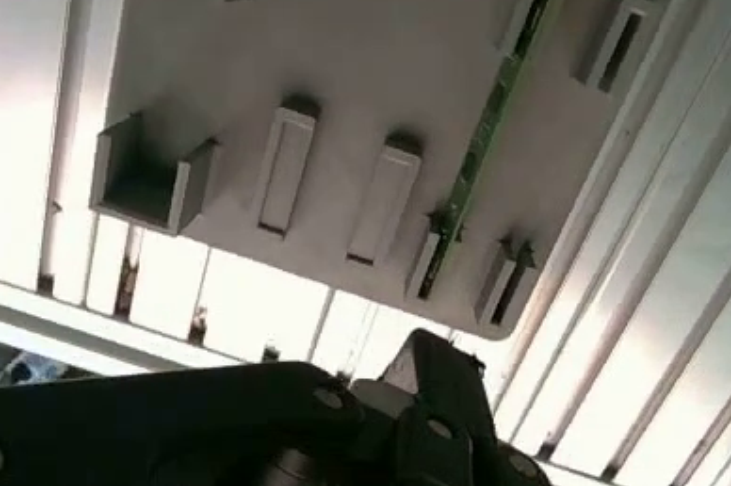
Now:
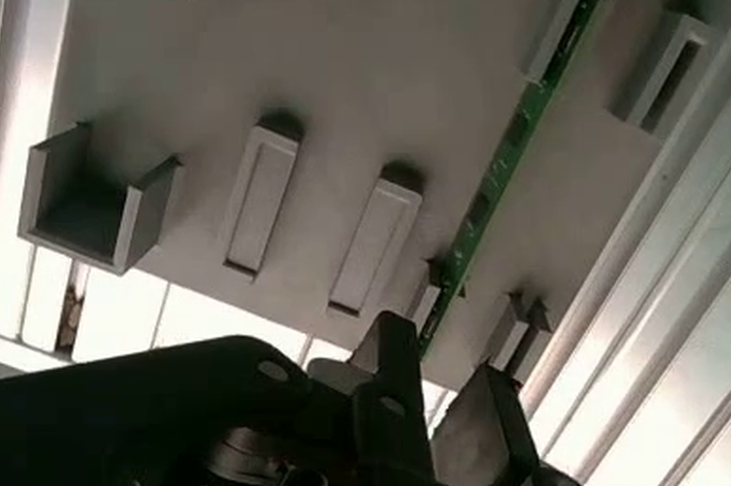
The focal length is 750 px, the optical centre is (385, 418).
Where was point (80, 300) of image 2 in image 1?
[134, 269]
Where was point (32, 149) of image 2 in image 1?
[99, 135]
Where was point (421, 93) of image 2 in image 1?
[415, 71]
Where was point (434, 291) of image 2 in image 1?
[434, 237]
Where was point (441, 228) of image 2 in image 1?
[439, 186]
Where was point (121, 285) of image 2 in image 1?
[170, 250]
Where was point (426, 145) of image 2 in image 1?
[422, 117]
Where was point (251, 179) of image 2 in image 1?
[278, 152]
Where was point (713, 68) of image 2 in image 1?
[659, 37]
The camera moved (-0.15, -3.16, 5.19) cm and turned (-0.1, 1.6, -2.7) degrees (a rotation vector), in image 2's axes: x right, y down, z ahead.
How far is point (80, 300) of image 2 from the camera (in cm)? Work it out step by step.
Match in image 1: (134, 269)
Lens distortion: small
Corrected for the turn = (134, 269) rotated by (0.1, -1.6, 2.7) degrees = (118, 254)
Shift in y = 254 − 300 = -46 px
Pixels from centre = 254 − 418 = -164 px
Depth = (focal length × move down − pixels from centre × move ahead) ÷ shift = (750 × (-3.16) − (-164) × 5.19) ÷ (-46) = (-2370 − (-851.16)) ÷ (-46) = -1518.84 ÷ (-46) = 33.0 cm
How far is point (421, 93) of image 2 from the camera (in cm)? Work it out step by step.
Match in image 1: (415, 71)
Lens distortion: small
Corrected for the turn = (415, 71) rotated by (0.1, -1.6, 2.7) degrees = (410, 71)
Shift in y = 71 − 93 = -22 px
Pixels from centre = 71 − 418 = -347 px
Depth = (focal length × move down − pixels from centre × move ahead) ÷ shift = (750 × (-3.16) − (-347) × 5.19) ÷ (-22) = (-2370 − (-1800.93)) ÷ (-22) = -569.07 ÷ (-22) = 25.9 cm
